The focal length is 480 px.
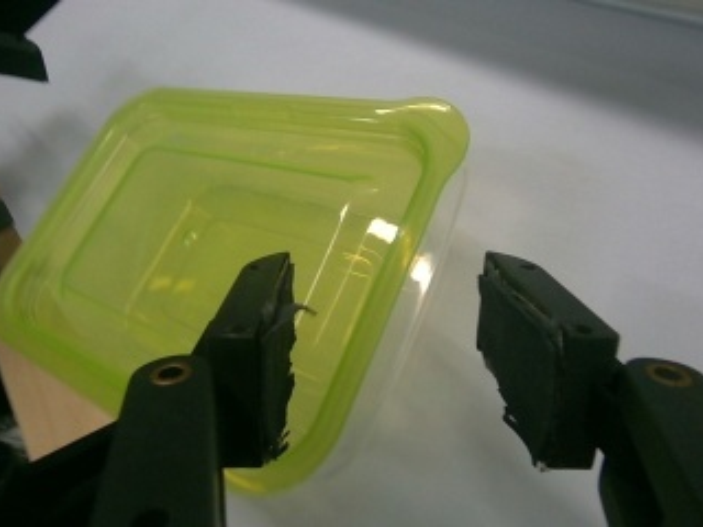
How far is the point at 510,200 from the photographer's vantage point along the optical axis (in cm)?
16.8

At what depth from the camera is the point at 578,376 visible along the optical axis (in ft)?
0.23

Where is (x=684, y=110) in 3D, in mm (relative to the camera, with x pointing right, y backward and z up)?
(110, -158, 50)

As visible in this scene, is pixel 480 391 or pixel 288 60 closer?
pixel 480 391

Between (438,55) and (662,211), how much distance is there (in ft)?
0.38

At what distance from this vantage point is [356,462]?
150 mm

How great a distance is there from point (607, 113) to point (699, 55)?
1.36 inches

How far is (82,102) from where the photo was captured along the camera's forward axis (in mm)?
314

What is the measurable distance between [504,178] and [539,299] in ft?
0.34

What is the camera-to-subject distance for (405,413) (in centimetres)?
15.1

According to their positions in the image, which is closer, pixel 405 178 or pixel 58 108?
pixel 405 178

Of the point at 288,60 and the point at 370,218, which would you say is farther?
the point at 288,60

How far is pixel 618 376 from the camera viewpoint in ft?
0.23

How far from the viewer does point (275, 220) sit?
195mm

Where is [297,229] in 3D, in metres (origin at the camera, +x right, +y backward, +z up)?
(-0.021, -0.189, 0.013)

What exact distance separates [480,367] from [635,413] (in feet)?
0.28

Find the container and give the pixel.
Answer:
[198, 240]

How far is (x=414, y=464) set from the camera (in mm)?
143
